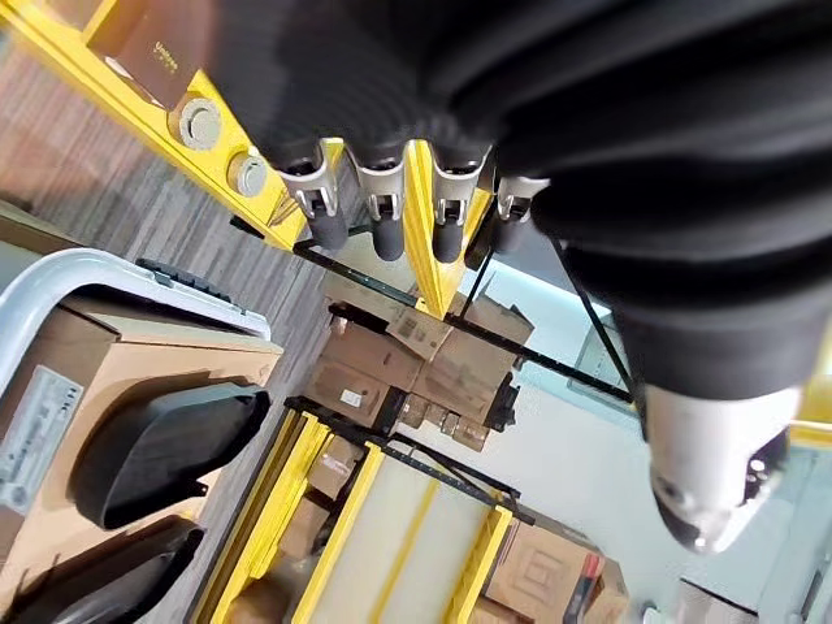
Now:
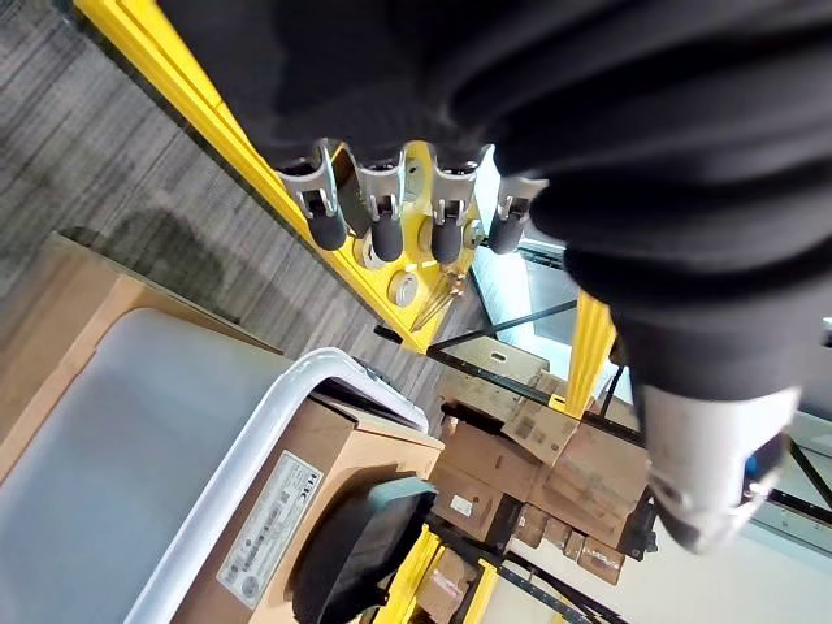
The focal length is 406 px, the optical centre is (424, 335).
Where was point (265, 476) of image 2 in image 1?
[19, 391]
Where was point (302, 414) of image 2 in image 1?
[53, 325]
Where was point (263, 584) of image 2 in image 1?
[32, 492]
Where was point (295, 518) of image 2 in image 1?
[58, 431]
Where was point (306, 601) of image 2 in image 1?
[87, 502]
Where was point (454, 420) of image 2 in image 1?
[343, 321]
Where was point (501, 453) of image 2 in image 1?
[389, 350]
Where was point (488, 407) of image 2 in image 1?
[373, 309]
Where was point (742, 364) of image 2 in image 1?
on the gripper
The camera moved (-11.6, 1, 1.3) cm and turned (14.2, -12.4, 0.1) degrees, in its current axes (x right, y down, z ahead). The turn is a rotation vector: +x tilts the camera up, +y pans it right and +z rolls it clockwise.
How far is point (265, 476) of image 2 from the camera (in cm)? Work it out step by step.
Same point in image 1: (19, 391)
Lens distortion: small
Corrected for the turn = (19, 391) rotated by (-14.2, 12.4, -0.1) degrees = (148, 481)
Disparity in x = 148 - 265 = -117 px
Pixels from centre = 148 - 424 = -276 px
Depth = (focal length * move right - pixels from centre * move ahead) / disparity = (406 * (-11.6) - (-276) * 1.3) / (-117) = (-4709.6 - (-358.8)) / (-117) = -4350.8 / (-117) = 37.2 cm
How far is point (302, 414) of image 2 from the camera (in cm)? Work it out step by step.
Same point in image 1: (53, 325)
Lens distortion: small
Corrected for the turn = (53, 325) rotated by (-14.2, 12.4, -0.1) degrees = (183, 422)
Disparity in x = 183 - 302 = -119 px
Pixels from centre = 183 - 424 = -241 px
Depth = (focal length * move right - pixels from centre * move ahead) / disparity = (406 * (-11.6) - (-241) * 1.3) / (-119) = (-4709.6 - (-313.3)) / (-119) = -4396.3 / (-119) = 36.9 cm
